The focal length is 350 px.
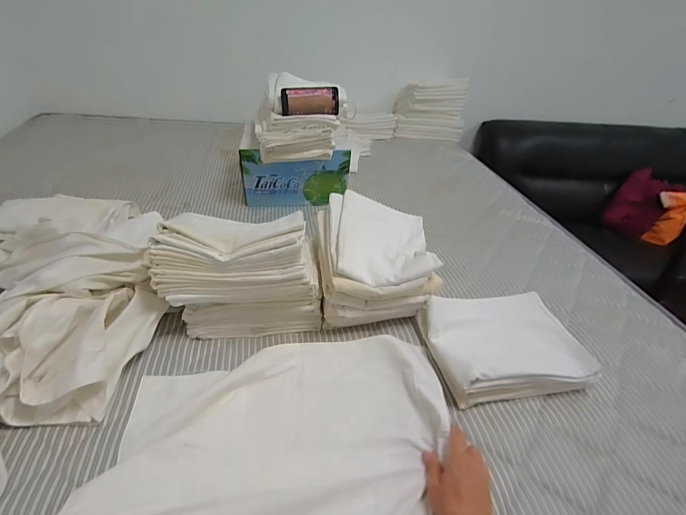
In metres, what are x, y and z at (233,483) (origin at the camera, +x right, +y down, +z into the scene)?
(-0.156, 0.321, 0.486)

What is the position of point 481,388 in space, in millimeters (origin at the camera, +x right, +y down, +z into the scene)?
(223, 213, 578)

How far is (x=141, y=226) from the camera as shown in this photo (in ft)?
2.457

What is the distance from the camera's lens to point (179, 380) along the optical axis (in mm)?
581

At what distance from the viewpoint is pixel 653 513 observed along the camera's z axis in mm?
507

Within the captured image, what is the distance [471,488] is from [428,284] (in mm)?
334

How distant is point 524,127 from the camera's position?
1.775 metres

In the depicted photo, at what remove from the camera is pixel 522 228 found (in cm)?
108.6

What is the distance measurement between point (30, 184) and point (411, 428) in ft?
4.127

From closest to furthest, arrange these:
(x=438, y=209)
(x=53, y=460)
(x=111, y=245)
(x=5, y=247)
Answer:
(x=53, y=460)
(x=111, y=245)
(x=5, y=247)
(x=438, y=209)

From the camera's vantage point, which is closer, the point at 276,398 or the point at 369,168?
the point at 276,398

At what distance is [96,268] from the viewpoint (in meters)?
0.639

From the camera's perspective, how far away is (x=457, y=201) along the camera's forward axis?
4.040ft

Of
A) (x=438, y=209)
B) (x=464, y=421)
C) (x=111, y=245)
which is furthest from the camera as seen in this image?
(x=438, y=209)

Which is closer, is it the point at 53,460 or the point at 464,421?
the point at 53,460

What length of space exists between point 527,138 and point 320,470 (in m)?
1.814

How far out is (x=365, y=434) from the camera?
551 mm

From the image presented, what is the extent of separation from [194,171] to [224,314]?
29.93 inches

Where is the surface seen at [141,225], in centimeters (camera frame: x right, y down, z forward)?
(-44.2, -7.0, 75.1)

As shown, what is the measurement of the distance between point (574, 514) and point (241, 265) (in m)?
0.617

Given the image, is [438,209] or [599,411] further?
[438,209]

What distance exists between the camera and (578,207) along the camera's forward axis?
5.686 ft

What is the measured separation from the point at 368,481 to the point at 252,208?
863 millimetres
